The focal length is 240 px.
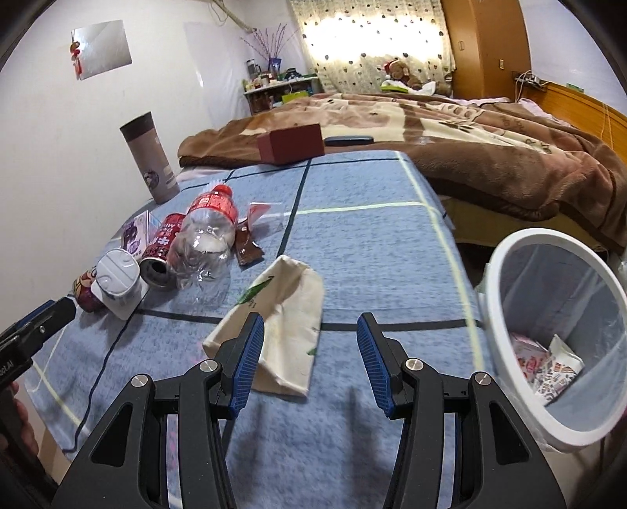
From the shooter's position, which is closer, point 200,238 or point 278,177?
point 200,238

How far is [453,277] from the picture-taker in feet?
0.562

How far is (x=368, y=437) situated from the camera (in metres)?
0.105

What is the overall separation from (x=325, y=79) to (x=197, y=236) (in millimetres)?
2523

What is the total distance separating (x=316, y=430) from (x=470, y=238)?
1.996ft

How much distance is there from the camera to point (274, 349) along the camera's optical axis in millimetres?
145

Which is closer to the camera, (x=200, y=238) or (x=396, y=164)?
(x=200, y=238)

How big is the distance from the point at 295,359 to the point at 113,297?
6.93 inches

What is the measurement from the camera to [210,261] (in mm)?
211

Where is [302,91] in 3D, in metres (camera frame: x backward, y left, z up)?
(-1.865, 0.047, 1.580)

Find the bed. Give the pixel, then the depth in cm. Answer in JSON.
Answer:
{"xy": [489, 137], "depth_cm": 56.5}

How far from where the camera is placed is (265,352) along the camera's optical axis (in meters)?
0.141

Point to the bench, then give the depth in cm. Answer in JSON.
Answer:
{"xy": [372, 243], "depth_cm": 22.1}

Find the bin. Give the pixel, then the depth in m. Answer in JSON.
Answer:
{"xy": [509, 250], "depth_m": 0.175}

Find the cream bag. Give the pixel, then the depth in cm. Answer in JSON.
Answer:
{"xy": [282, 329], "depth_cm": 15.3}

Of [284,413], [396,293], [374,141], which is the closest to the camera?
[284,413]

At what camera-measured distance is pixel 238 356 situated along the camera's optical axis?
0.083 m

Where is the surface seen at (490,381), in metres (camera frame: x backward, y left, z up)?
(-0.058, -0.064, -0.043)

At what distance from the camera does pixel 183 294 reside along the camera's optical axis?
0.220 metres

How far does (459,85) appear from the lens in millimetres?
1521

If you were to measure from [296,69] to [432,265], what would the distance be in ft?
8.166
